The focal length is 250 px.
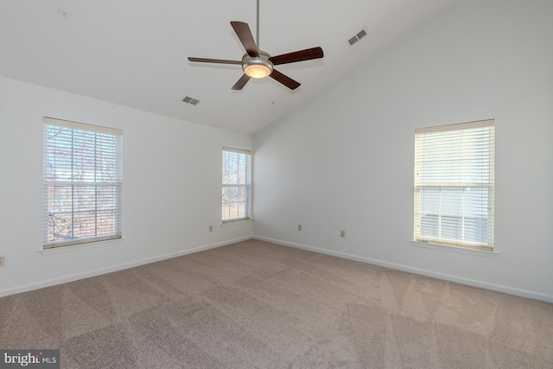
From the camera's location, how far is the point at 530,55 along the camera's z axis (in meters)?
2.89

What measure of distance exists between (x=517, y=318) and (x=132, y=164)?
501 centimetres

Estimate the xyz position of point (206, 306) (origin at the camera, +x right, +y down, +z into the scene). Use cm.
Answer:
(-75, 129, 265)

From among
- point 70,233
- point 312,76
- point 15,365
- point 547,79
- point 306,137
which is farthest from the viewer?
point 306,137

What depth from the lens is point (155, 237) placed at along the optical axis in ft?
13.5

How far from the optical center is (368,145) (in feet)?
13.5

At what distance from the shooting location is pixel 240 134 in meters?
5.53

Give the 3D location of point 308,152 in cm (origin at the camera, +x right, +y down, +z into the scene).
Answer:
(61, -62, 488)

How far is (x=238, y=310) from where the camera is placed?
2.57 metres

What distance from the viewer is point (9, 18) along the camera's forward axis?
2.21 m

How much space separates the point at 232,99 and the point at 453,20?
3.32 metres

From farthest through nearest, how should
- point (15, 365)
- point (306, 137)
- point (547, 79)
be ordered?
1. point (306, 137)
2. point (547, 79)
3. point (15, 365)

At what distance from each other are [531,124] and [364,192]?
212cm

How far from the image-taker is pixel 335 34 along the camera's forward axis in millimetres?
3352

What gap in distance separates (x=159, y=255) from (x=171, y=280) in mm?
1000

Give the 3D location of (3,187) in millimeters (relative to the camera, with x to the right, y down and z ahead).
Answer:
(-3033, 29, 2779)

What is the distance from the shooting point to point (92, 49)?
8.85 feet

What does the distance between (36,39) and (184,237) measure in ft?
10.6

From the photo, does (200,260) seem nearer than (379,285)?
No

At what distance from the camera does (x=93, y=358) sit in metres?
1.85

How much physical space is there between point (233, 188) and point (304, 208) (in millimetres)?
1627

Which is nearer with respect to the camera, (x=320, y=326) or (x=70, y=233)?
(x=320, y=326)

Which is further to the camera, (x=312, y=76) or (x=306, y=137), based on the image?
(x=306, y=137)
